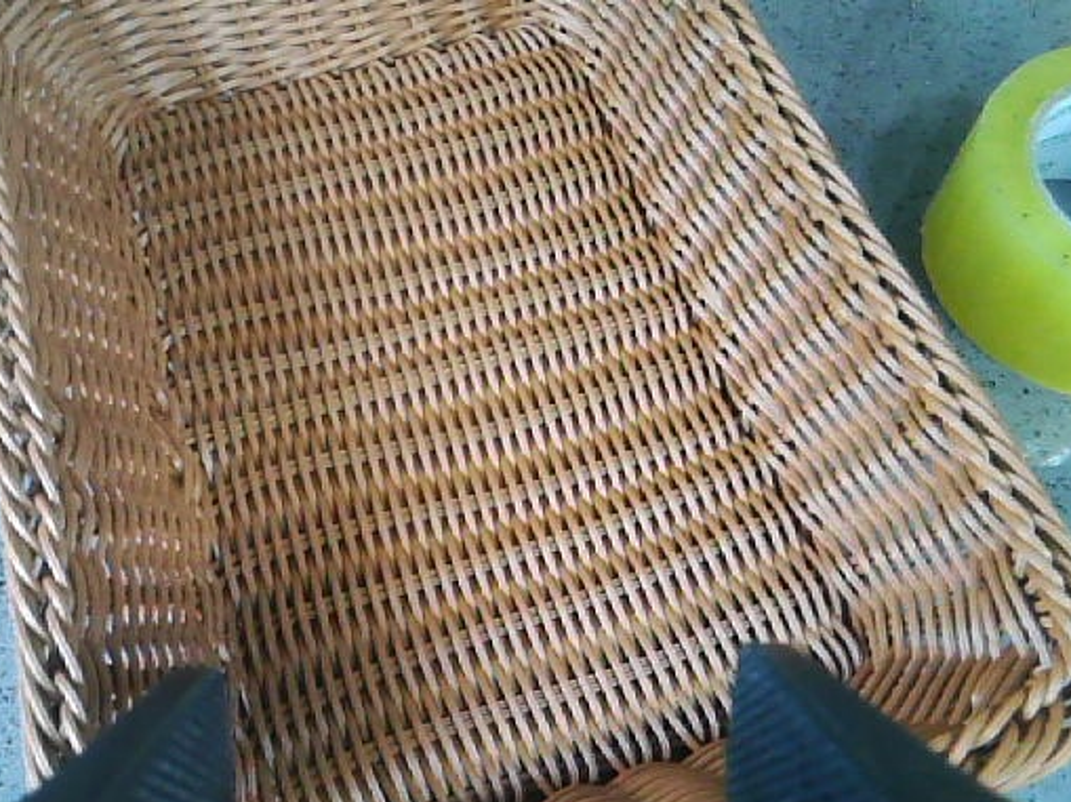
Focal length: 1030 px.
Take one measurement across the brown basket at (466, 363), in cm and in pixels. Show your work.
Real size ≈ 24.5 cm
Edge pixels: (2, 526), (990, 409)
Apparent size = √((990 - 2)² + (526 - 409)²) = 995 px
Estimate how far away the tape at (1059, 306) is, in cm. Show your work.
Real size ≈ 11.0 cm
Edge pixels: (1051, 53), (1051, 386)
Apparent size = 386 - 53 = 333 px
Distance from the camera = focal length · real size / apparent size = 1030 · 11.0 / 333 = 34.0 cm
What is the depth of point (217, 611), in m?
0.292
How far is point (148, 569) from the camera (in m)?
0.273
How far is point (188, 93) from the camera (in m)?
0.375
